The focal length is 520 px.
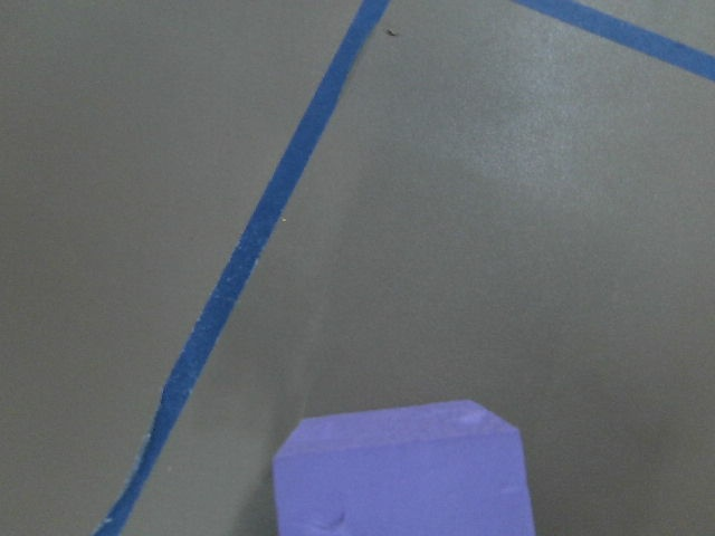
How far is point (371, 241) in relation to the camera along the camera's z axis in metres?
0.200

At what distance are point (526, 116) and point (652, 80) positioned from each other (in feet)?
0.177

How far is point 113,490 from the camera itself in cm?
18.7

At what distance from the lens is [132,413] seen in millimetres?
191

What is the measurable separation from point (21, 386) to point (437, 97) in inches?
7.71

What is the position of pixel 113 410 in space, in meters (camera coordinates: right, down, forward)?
(-0.091, 0.054, 0.192)

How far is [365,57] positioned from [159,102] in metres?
0.086

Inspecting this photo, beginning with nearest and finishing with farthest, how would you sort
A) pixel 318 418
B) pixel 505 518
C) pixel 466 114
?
1. pixel 505 518
2. pixel 318 418
3. pixel 466 114

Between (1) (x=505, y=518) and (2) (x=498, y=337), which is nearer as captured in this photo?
(1) (x=505, y=518)

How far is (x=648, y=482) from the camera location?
185mm

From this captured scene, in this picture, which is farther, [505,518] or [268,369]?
[268,369]

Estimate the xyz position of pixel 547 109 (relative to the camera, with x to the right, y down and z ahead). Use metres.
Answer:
(0.076, -0.063, 0.206)

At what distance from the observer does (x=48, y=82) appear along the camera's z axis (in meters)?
0.212

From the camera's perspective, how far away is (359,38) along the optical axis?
0.212 metres

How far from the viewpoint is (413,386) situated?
7.53 inches

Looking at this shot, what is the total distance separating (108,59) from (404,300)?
0.515ft

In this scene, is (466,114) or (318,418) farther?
(466,114)

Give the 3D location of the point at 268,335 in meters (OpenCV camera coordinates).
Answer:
(-0.034, 0.026, 0.195)

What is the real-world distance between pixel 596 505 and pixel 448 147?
143 millimetres

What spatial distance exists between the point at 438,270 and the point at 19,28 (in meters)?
0.202

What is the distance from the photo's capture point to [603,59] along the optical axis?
209mm

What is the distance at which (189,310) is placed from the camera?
0.645 ft

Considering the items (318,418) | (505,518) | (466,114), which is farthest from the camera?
(466,114)
